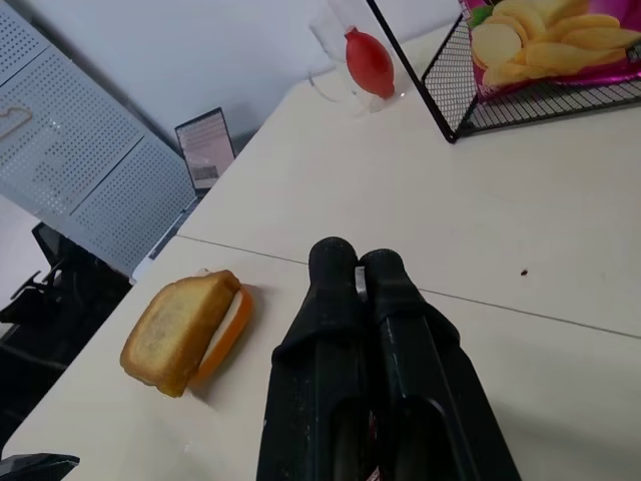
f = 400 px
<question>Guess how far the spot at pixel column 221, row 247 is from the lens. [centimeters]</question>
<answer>53.6 cm</answer>
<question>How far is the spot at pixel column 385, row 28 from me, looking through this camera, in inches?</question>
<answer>11.5 in</answer>
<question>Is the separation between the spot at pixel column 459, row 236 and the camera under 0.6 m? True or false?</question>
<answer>true</answer>
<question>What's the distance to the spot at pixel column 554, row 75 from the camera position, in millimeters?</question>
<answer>285 mm</answer>
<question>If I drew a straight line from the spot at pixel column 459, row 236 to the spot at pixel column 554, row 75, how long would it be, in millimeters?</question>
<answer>139 mm</answer>
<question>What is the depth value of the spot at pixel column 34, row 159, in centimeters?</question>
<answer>129.7 cm</answer>
